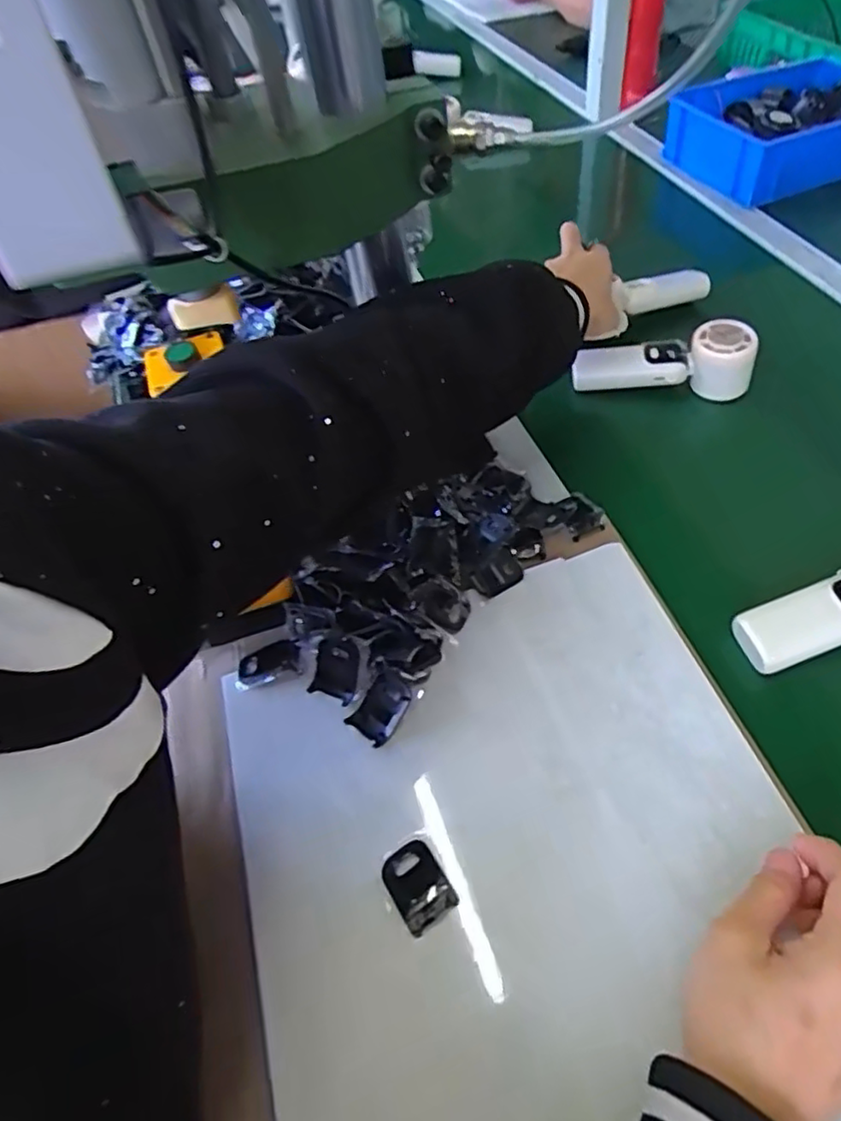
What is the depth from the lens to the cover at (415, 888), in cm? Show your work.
Edge pixels: (396, 850), (438, 920)
Real size across the view ~ 4.5 cm
Apparent size = sqrt((438 - 396)**2 + (920 - 850)**2) = 82 px
Focal length ~ 660 px
Depth = focal length * real size / apparent size = 660 * 4.5 / 82 = 36.2 cm
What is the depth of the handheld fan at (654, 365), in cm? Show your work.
Edge pixels: (578, 352), (754, 365)
Real size across the view ~ 16.9 cm
Apparent size = sqrt((754 - 578)**2 + (365 - 352)**2) = 176 px
Depth = focal length * real size / apparent size = 660 * 16.9 / 176 = 63.4 cm
